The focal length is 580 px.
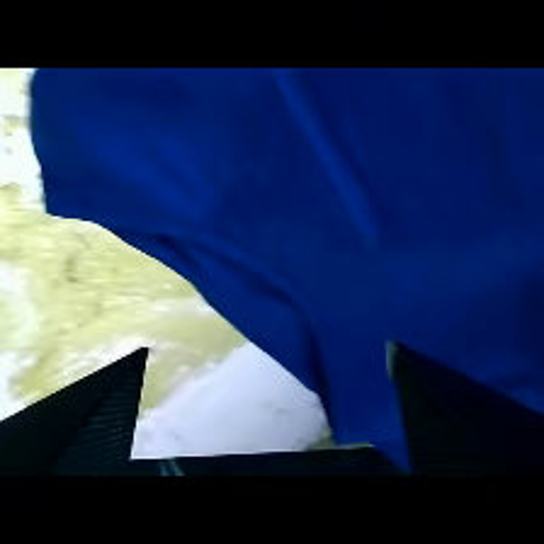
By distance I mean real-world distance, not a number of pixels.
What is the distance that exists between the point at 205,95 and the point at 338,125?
0.209 feet

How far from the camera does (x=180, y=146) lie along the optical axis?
0.246 m

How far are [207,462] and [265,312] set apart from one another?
0.085 m

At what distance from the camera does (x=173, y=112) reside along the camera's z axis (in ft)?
0.790

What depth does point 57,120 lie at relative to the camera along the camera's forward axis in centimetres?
23.4

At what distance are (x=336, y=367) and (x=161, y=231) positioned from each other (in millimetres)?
117

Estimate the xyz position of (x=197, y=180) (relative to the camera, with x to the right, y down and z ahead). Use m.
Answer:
(-0.024, -0.043, 0.252)

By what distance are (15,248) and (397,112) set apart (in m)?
0.182

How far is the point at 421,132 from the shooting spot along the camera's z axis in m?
0.280

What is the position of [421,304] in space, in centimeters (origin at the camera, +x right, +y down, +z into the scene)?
(8.7, 1.3, 30.5)

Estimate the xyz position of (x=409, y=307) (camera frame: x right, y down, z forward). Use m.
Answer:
(0.081, 0.014, 0.304)

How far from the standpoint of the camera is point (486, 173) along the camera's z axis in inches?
11.69

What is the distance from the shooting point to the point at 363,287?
29.6cm

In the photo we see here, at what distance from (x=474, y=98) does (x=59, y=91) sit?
7.60 inches

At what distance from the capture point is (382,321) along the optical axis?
304 millimetres

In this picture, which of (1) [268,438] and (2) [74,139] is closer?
(2) [74,139]

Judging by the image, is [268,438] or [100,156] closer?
[100,156]

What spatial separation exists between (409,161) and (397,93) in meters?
0.033

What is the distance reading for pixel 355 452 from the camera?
32.6cm

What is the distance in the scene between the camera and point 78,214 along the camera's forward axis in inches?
9.90
